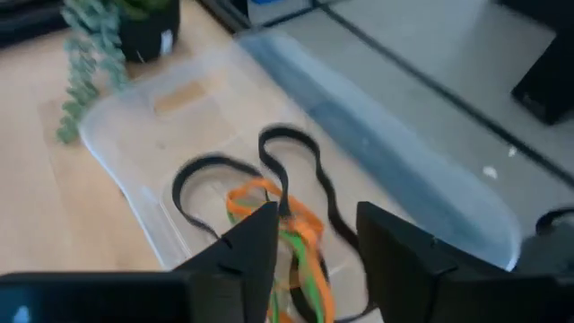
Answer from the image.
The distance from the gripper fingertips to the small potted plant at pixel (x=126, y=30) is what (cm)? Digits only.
24.9
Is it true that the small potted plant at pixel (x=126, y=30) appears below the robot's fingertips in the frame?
no
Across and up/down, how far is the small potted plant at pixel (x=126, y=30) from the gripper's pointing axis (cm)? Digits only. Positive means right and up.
[-15.3, 7.6]
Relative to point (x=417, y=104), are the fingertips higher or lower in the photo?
lower
